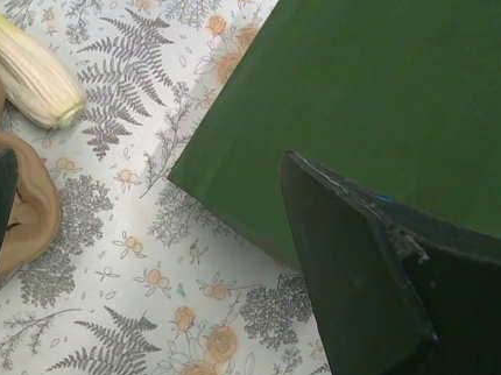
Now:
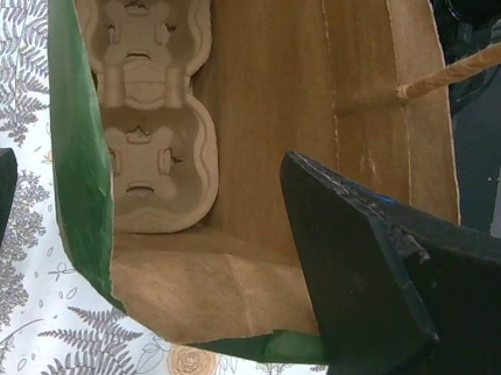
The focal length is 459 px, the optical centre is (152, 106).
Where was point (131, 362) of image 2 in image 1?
[144, 372]
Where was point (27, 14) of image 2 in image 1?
[132, 55]
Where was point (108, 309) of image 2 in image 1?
[137, 318]
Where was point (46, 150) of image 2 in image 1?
[119, 169]
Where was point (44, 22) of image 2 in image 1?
[144, 65]
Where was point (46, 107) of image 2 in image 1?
[128, 134]
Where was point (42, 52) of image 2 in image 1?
[136, 89]
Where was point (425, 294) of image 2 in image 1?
on the gripper
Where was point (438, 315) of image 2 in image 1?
on the gripper
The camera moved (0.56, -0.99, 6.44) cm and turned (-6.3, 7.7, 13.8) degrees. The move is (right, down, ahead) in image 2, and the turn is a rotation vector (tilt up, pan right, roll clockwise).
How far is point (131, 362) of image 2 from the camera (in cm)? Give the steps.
In image 1: (144, 372)
Lens distortion: small
With the camera's turn undone = (144, 372) rotated by (6.3, -7.7, -13.8) degrees = (139, 311)
Disparity in y = 311 - 362 = -51 px
Pixels from centre = 311 - 106 = 205 px
Depth = (focal length * move down - pixels from centre * move ahead) / disparity = (459 * (-0.99) - 205 * 6.44) / (-51) = (-454.41 - 1320.2) / (-51) = -1774.61 / (-51) = 34.8 cm
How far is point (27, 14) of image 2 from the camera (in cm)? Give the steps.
In image 1: (132, 55)
Lens distortion: small
With the camera's turn undone = (132, 55) rotated by (6.3, -7.7, -13.8) degrees = (51, 16)
Disparity in x = 51 - 27 = 24 px
Pixels from centre = 51 - 152 = -101 px
Depth = (focal length * move right - pixels from centre * move ahead) / disparity = (459 * 0.56 - (-101) * 6.44) / 24 = (257.04 - (-650.44)) / 24 = 907.48 / 24 = 37.8 cm
